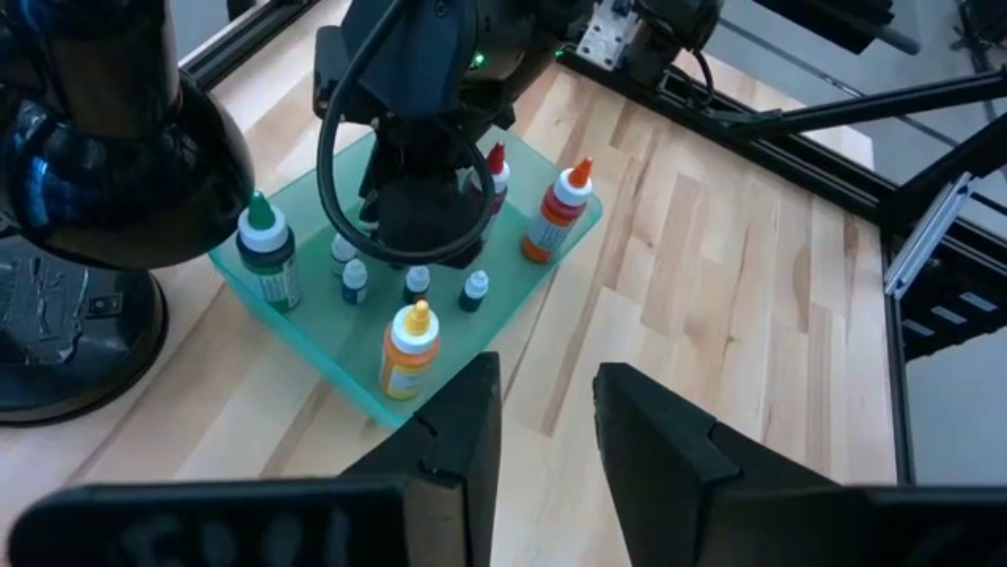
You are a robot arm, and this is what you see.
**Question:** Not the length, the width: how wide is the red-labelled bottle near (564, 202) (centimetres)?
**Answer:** 3.2 cm.

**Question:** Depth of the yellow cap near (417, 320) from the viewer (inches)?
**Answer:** 11.6 in.

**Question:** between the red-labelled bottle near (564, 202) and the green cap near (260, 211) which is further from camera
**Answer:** The red-labelled bottle.

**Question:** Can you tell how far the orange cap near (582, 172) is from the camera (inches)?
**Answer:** 15.2 in.

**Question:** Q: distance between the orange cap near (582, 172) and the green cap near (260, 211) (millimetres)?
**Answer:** 224 mm.

